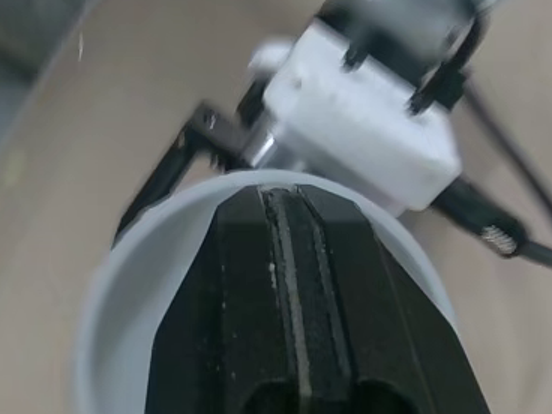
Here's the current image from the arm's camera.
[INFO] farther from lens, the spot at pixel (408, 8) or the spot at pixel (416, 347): the spot at pixel (408, 8)
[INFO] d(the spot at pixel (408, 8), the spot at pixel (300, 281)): 14 centimeters
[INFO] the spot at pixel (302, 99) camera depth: 15 centimeters
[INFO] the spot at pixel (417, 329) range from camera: 7 centimeters
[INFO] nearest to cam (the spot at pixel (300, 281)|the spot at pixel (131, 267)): the spot at pixel (300, 281)
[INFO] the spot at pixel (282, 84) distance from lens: 15 centimeters
